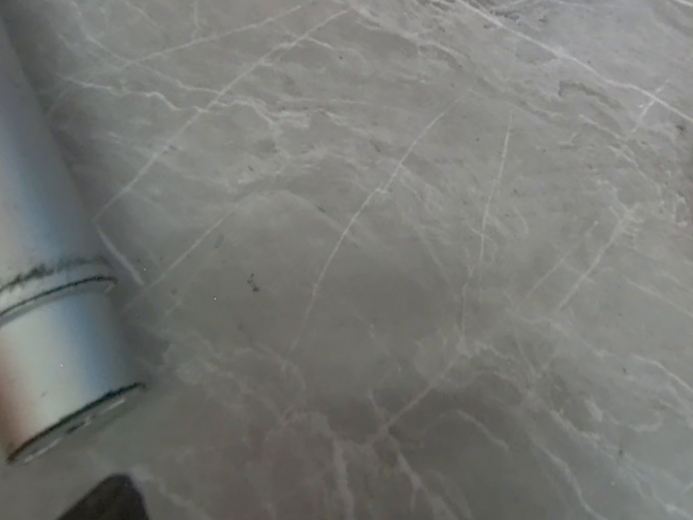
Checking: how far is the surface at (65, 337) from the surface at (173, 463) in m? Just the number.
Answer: 0.037
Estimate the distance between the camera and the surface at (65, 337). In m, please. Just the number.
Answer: 0.136
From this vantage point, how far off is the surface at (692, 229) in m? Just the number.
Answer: 0.155
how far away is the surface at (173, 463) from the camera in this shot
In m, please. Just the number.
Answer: 0.156
